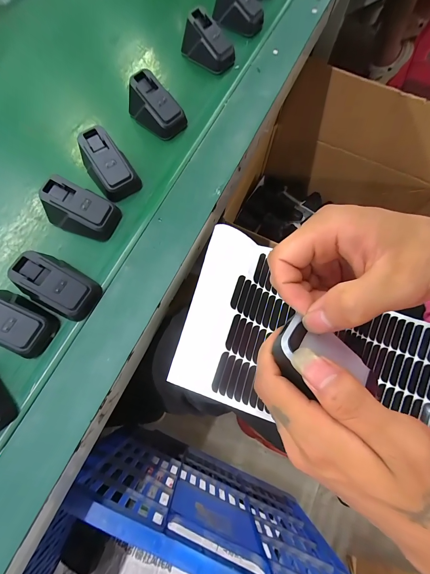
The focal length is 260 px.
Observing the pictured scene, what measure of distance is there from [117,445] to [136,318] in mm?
372

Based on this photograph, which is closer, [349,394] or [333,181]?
[349,394]

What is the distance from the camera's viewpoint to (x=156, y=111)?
303 millimetres

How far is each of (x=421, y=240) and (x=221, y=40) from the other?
37.3 centimetres

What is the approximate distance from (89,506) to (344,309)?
1.072ft

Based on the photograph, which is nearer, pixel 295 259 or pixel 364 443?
pixel 364 443

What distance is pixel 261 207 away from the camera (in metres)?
0.915

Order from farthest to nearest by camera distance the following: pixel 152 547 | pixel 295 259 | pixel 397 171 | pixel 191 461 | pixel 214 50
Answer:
pixel 397 171, pixel 191 461, pixel 214 50, pixel 152 547, pixel 295 259

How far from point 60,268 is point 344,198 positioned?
903mm

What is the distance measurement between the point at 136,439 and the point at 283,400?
21.13 inches

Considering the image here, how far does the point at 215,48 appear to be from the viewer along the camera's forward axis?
339 mm

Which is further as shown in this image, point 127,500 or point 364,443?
point 127,500

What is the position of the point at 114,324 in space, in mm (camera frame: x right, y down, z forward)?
(-94, 35, 248)

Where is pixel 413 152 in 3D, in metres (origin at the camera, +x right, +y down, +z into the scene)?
(0.475, -0.323, 0.634)

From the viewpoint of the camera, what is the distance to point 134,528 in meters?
0.275

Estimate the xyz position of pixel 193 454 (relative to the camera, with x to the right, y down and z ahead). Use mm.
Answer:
(-51, 395, 624)

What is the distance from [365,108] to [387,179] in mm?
226

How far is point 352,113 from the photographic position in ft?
2.075

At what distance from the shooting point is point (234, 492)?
513mm

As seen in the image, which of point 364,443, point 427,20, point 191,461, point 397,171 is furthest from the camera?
point 427,20

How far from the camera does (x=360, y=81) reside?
565 millimetres

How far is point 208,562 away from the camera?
0.267 m

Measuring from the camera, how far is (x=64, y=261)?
27.0 cm
